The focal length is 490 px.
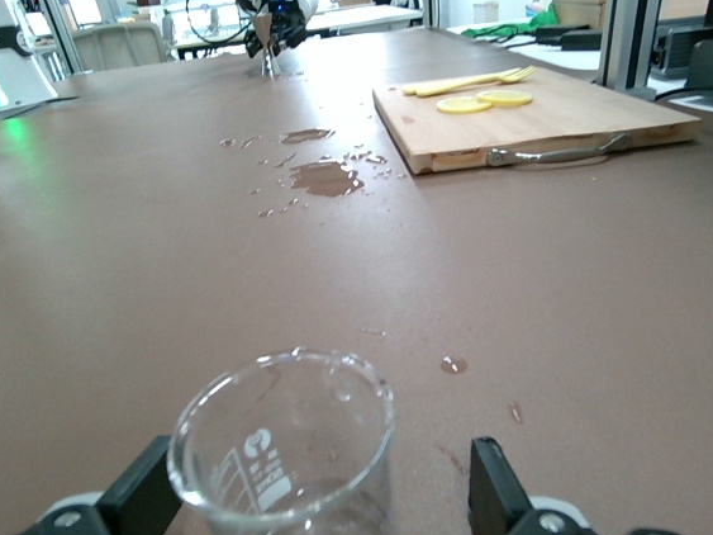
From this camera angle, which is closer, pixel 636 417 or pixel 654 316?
pixel 636 417

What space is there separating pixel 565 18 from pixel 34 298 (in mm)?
1244

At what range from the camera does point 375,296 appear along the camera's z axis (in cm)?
25.3

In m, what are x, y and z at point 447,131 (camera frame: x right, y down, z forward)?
(0.082, -0.123, 0.442)

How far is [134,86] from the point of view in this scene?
113.8 centimetres

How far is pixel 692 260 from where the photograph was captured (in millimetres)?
247

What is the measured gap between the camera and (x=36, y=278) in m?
0.318

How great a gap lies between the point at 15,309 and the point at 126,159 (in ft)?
1.050

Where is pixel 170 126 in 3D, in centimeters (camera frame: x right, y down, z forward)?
(-26.4, -20.1, 69.7)

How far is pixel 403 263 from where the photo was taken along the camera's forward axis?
10.97 inches

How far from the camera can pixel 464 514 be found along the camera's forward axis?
144mm

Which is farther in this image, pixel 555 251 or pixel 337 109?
pixel 337 109

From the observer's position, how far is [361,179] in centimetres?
41.0

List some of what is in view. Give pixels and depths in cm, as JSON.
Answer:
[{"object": "cup", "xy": [286, 458], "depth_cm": 16.0}]

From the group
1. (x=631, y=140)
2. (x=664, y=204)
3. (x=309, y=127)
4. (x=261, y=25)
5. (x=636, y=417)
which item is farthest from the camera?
(x=261, y=25)

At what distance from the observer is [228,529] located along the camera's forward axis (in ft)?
0.432

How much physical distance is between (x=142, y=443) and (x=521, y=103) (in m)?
0.464

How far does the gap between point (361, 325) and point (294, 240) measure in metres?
0.110
